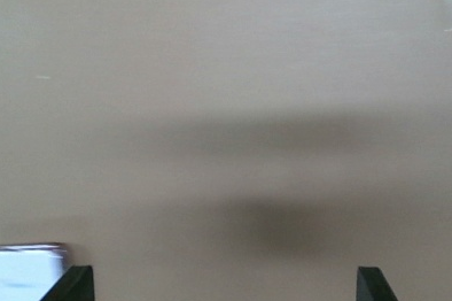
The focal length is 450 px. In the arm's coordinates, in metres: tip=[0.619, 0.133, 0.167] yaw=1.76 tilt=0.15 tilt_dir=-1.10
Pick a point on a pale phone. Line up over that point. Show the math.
Pale phone: pixel (18, 271)
Spot straight below the gripper: (274, 160)
Error right in the picture ~ -0.207 m
Error up in the picture ~ -0.091 m
Picture right, in the arm's axes = (cos(yaw), sin(yaw)) = (cos(1.76), sin(1.76)) = (-0.188, 0.982)
Picture up, in the arm's axes = (-sin(yaw), cos(yaw)) = (-0.982, -0.188)
Move = error right * picture right + error up * picture up = -0.207 * (-0.188, 0.982) + (-0.091) * (-0.982, -0.188) = (0.128, -0.186) m
Goal = tip + move = (0.619, 0.133) + (0.128, -0.186) = (0.747, -0.053) m
Length of the move = sqrt(0.128**2 + (-0.186)**2) = 0.226 m
Lined up to begin with (within 0.02 m)? 0.226 >= 0.02, so no
